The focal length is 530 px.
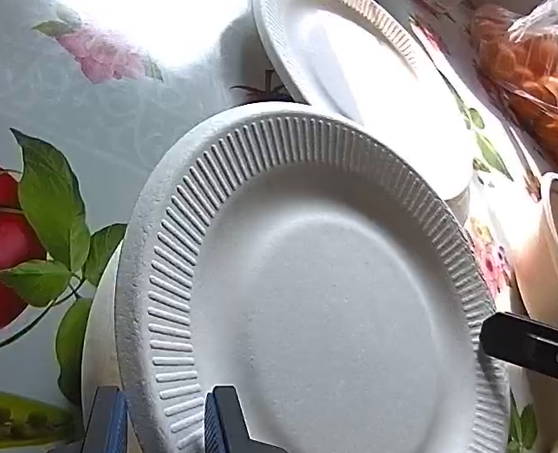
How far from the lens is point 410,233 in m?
0.229

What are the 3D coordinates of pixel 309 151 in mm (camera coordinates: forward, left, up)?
(196, -12, 28)

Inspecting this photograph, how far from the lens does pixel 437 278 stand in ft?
0.757

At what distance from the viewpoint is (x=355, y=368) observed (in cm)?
18.2

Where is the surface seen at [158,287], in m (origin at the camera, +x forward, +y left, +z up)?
(0.135, 0.031, -0.016)

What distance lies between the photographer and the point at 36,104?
0.179 m

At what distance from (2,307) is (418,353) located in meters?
0.156

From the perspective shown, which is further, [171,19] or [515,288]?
[515,288]

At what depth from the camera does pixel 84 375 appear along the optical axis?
5.54 inches

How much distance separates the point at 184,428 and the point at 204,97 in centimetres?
15.6

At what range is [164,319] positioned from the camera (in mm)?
133

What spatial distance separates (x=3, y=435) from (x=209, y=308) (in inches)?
2.69

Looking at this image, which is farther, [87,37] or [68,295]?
[87,37]

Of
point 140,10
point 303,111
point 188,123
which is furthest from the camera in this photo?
point 140,10

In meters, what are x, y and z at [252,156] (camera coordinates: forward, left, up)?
(0.177, 0.008, 0.023)

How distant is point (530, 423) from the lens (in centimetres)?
27.3

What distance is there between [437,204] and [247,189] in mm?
101

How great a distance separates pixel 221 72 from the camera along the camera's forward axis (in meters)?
0.250

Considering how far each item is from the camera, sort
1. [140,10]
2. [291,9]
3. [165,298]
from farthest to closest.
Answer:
[291,9] → [140,10] → [165,298]

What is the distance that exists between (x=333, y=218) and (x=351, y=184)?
0.016 m

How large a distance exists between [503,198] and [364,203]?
0.219 metres

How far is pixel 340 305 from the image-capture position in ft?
0.624
